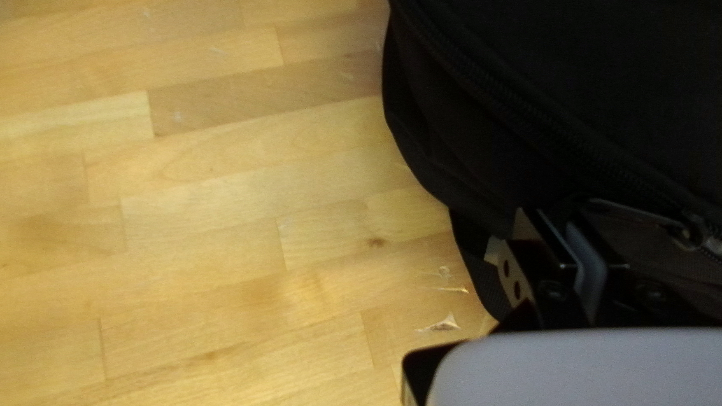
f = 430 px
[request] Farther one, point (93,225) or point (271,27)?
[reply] point (271,27)
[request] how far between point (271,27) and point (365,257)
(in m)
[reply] 0.143m
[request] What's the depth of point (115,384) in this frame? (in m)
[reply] 0.198m
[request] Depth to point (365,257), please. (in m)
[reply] 0.221m
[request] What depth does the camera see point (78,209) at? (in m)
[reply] 0.217m
